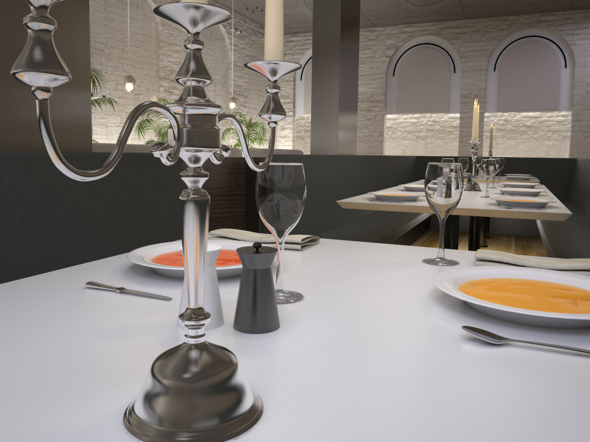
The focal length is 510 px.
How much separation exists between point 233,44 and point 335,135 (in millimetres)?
4890

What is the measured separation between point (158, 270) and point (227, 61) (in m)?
9.54

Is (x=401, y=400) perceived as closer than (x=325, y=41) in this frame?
Yes

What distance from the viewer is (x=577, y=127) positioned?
1005 centimetres

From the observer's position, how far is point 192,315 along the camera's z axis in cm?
47

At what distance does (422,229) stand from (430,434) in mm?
6166

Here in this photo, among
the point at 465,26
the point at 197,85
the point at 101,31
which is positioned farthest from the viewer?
the point at 465,26

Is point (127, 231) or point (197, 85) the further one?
point (127, 231)

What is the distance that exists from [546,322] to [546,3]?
1050 cm

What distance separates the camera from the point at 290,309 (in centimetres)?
81

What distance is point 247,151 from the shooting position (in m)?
0.55

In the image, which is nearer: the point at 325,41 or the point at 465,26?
the point at 325,41

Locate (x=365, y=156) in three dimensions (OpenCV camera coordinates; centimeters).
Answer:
(66, -41, 479)

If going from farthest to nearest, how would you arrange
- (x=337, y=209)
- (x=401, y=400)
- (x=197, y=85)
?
(x=337, y=209) → (x=401, y=400) → (x=197, y=85)

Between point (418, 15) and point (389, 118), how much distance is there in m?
3.08

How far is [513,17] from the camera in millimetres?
10355

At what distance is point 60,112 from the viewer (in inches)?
83.4

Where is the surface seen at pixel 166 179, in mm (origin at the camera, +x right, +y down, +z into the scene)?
(-518, -82, 2063)

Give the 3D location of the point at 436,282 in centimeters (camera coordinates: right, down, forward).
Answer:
(24, 14, 85)

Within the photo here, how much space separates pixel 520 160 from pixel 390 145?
6.34 meters

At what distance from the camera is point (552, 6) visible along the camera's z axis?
9.64 m

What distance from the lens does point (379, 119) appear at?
11.6m

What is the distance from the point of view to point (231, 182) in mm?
2853
